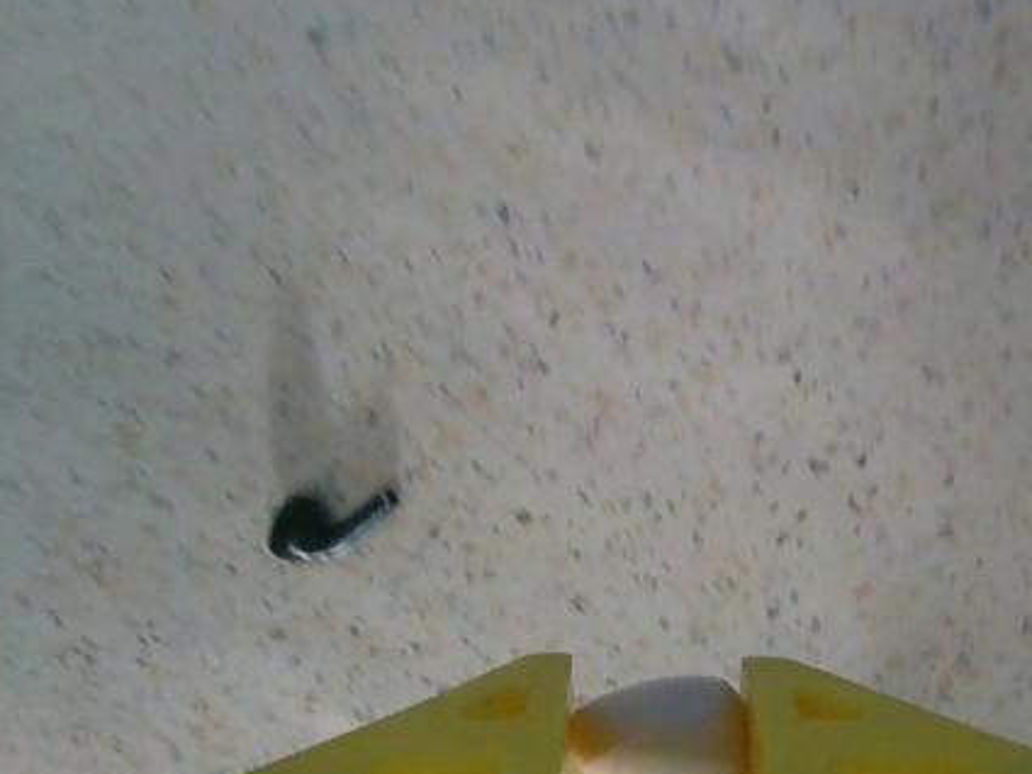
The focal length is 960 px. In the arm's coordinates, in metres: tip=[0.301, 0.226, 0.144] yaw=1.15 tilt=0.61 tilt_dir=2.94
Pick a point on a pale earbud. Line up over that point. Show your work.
Pale earbud: pixel (670, 750)
Spot straight below the gripper: (660, 706)
Error right in the picture ~ 0.003 m
Error up in the picture ~ -0.001 m
Picture right, in the arm's axes = (cos(yaw), sin(yaw)) = (cos(1.15), sin(1.15)) = (0.408, 0.913)
Picture up, in the arm's axes = (-sin(yaw), cos(yaw)) = (-0.913, 0.408)
Move = error right * picture right + error up * picture up = 0.003 * (0.408, 0.913) + (-0.001) * (-0.913, 0.408) = (0.002, 0.002) m
Goal = tip + move = (0.301, 0.226) + (0.002, 0.002) = (0.303, 0.228) m
Length of the move = sqrt(0.002**2 + 0.002**2) = 0.003 m
Lined up before moving (within 0.02 m)? 0.003 < 0.02, so yes
